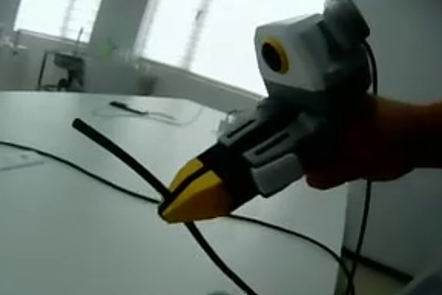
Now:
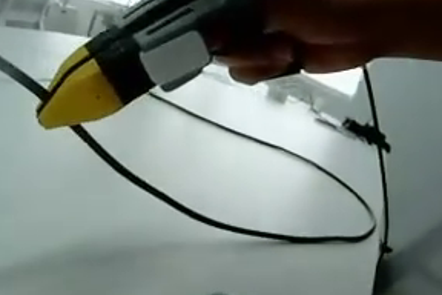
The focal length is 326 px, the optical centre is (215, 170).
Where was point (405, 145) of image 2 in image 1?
hidden
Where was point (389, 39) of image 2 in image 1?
moved
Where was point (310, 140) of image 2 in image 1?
hidden
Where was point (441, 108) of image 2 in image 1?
hidden
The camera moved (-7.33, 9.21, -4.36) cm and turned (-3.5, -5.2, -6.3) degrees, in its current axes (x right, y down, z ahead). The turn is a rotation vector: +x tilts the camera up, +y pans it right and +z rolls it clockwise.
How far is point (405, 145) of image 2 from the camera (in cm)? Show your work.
Match in image 1: hidden, so can't triangulate
Depth ≈ 210.2 cm
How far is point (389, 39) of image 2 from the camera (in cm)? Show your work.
Match in image 1: it moved, so can't triangulate
Depth ≈ 17.7 cm
